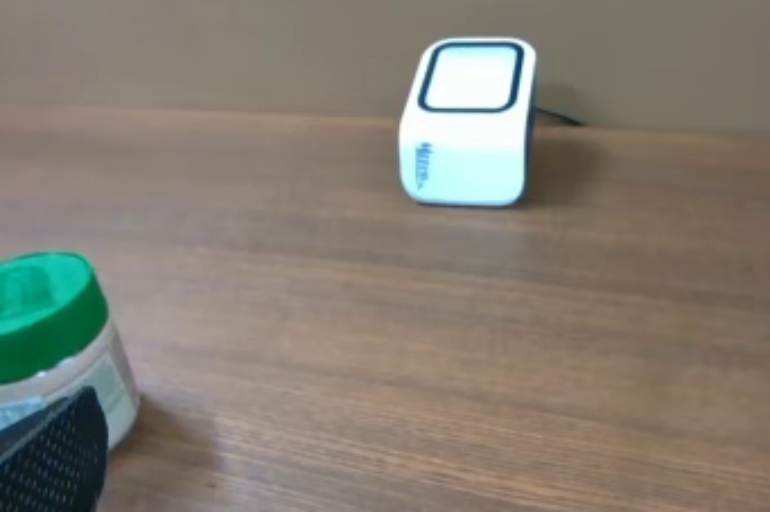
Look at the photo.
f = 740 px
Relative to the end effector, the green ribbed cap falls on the left.
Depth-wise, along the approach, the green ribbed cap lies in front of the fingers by 6.7 inches.
